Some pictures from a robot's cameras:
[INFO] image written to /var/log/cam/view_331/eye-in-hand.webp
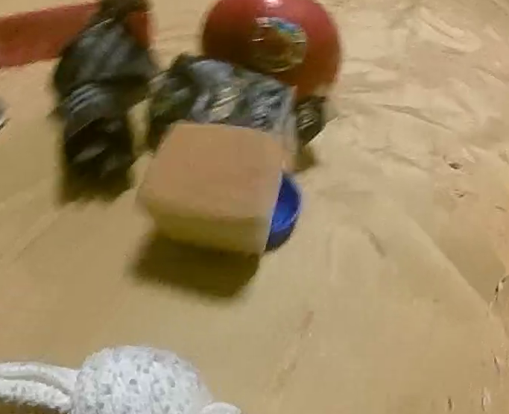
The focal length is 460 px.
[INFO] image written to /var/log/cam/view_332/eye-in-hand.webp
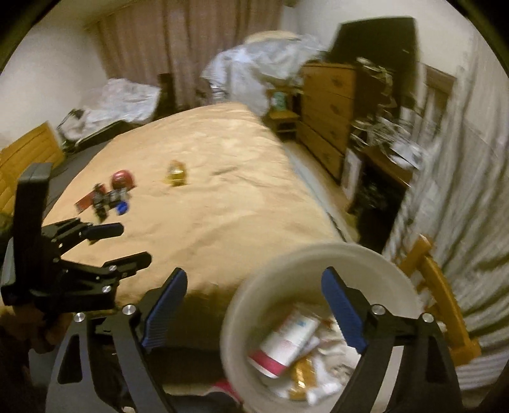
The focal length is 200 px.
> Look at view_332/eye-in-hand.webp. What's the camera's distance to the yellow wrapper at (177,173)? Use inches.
It's about 18.5 in away.
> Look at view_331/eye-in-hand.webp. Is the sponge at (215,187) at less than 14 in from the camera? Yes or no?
Yes.
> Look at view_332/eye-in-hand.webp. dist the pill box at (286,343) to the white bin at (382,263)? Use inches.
roughly 7.9 in
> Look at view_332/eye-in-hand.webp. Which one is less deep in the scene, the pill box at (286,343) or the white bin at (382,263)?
That's the white bin.
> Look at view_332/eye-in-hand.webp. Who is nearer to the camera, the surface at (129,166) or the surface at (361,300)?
The surface at (361,300), it seems.
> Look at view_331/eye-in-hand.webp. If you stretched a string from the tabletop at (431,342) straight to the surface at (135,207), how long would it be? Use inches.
They're about 5.4 in apart.
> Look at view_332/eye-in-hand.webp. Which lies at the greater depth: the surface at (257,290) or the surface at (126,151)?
Probably the surface at (126,151).
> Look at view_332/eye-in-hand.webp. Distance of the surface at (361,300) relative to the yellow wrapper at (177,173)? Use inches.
Just about 19.3 in.
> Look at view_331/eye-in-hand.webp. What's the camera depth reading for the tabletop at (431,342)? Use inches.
6.5 in or so.
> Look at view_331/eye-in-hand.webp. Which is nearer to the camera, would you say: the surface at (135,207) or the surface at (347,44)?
Pretty sure it's the surface at (135,207).
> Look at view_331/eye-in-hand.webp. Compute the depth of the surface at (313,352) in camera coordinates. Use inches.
Somewhere near 6.2 in.
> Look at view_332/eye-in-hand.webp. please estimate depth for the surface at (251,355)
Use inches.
The depth is 10.3 in.
